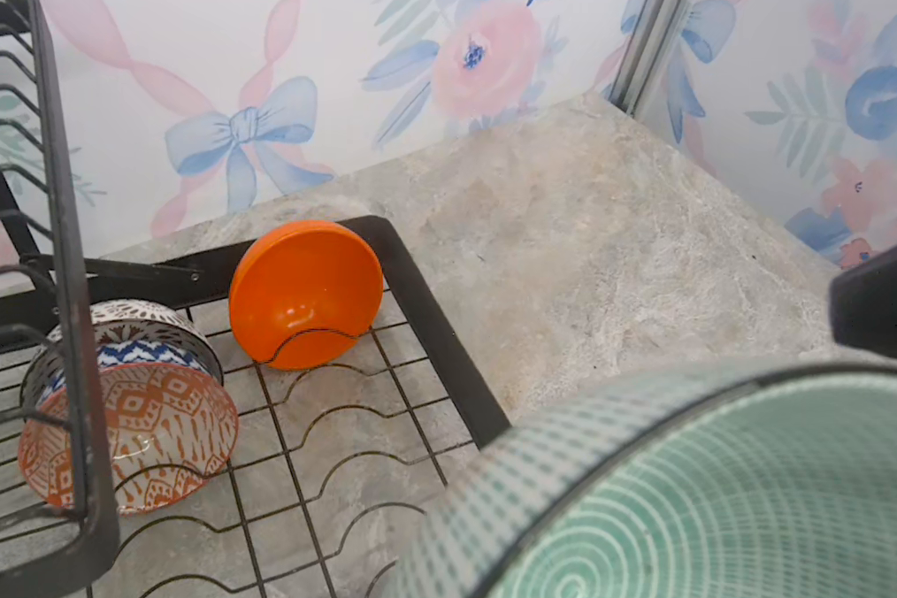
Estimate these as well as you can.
As a diptych made by cutting this image in two, which panel shows the part of the orange-white patterned bowl seen at <172, 419>, left or right?

left

After turning this image 90 degrees to the right, is the orange-white patterned bowl seen at <172, 419> in the bottom or top half?

top

